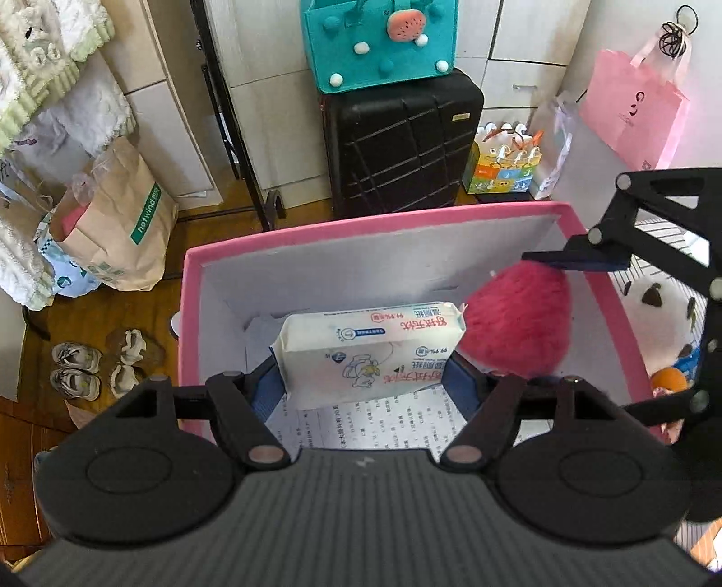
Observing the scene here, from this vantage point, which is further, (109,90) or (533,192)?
(533,192)

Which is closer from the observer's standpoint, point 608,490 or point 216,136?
point 608,490

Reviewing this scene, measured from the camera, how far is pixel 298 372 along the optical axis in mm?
127

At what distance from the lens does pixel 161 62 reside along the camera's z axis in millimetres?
610

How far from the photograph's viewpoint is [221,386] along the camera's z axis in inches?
3.51

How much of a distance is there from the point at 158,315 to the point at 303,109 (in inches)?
29.83

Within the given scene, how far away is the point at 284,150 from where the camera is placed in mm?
882

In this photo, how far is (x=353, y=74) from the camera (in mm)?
562

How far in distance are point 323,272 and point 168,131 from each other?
3.065 feet

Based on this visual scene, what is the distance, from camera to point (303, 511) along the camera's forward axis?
0.04 metres

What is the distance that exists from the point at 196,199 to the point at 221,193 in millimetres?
96

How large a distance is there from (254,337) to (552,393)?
181 mm

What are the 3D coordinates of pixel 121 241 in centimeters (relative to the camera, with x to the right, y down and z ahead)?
(-58.4, -9.0, 65.5)

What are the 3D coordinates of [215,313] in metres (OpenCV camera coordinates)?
(-0.075, 0.018, 0.159)

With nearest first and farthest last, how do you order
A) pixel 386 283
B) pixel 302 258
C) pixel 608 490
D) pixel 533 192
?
pixel 608 490
pixel 302 258
pixel 386 283
pixel 533 192

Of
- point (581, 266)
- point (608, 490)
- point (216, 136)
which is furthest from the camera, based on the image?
point (216, 136)

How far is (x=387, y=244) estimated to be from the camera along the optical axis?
165 mm

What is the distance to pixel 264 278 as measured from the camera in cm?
17.0

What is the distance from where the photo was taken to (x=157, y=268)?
787mm

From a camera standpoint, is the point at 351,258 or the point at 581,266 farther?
the point at 351,258

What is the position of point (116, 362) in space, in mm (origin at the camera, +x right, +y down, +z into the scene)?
(-755, 256, 803)

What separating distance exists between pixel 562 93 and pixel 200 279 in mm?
1207

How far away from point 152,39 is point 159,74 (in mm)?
108
